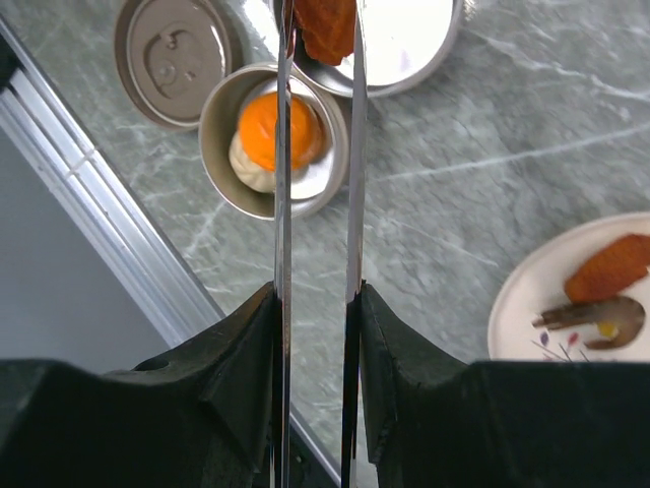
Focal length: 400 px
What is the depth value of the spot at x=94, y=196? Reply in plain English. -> Seen from the camera, the spot at x=94, y=196 lies at a depth of 0.427 m.
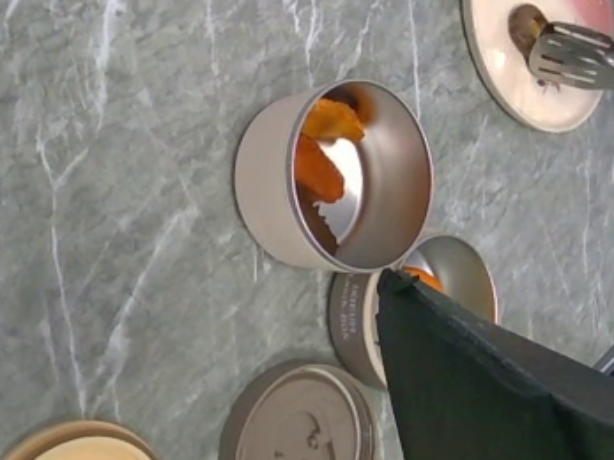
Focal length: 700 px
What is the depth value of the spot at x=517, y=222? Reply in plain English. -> Seen from the camera, the spot at x=517, y=222 lies at a depth of 0.621 m.
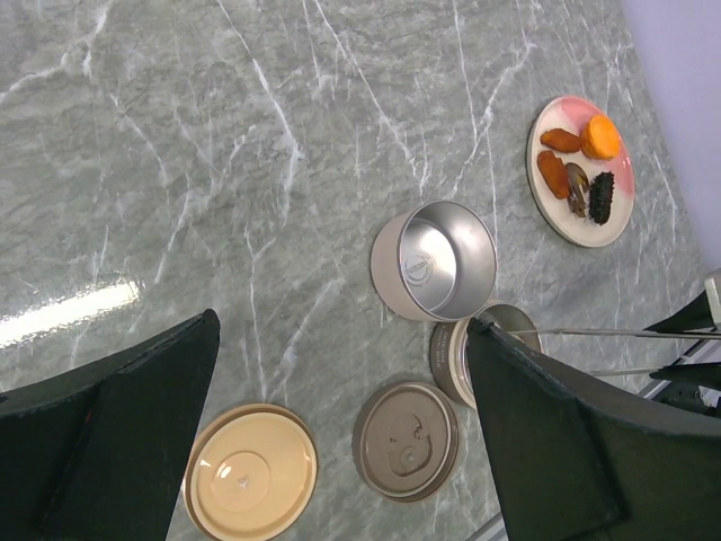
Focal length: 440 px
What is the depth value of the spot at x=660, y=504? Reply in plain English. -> Seen from the camera, the spot at x=660, y=504 lies at a depth of 0.057 m.
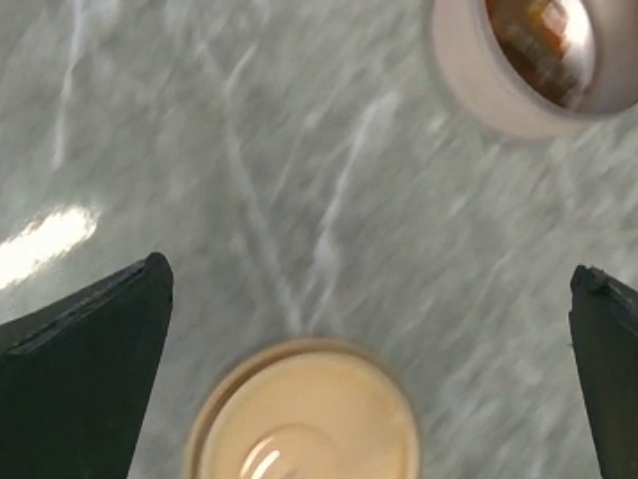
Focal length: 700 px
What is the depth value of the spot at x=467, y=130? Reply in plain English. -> Seen from the camera, the spot at x=467, y=130 lies at a depth of 0.379 m.
